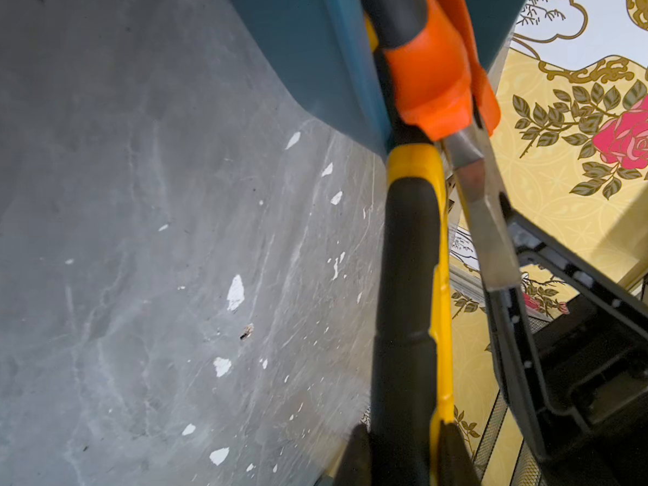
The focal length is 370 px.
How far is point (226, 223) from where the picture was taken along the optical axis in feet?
0.582

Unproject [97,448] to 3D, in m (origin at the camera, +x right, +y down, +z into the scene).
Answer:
(-0.091, 0.081, 0.176)

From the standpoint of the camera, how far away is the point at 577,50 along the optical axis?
464 mm

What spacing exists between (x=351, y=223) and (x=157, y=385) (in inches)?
6.32

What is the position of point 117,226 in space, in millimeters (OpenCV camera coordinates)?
(-65, -5, 137)

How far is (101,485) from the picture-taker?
18.9 centimetres

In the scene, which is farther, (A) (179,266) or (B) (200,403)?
(B) (200,403)

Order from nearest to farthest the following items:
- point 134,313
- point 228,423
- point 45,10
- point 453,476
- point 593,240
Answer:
point 453,476
point 45,10
point 134,313
point 228,423
point 593,240

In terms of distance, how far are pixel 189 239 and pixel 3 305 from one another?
0.188ft

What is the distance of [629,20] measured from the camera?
40.4 cm

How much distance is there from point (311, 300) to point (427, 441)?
0.223m

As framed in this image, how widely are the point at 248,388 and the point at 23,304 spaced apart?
0.169 m

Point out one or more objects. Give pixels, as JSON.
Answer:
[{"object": "yellow pliers", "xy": [412, 290]}]

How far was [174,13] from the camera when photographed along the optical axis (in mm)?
118

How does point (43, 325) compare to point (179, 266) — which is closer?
point (43, 325)

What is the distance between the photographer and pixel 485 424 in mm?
770

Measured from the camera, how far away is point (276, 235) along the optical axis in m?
0.213

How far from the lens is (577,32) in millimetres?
450
